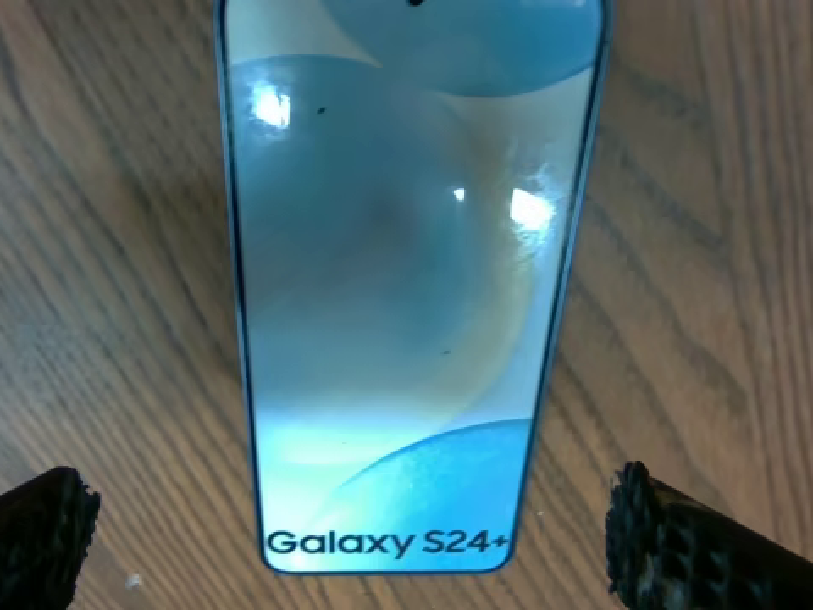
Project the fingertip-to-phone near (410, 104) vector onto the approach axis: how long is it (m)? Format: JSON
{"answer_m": 0.047}
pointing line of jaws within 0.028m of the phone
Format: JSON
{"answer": false}
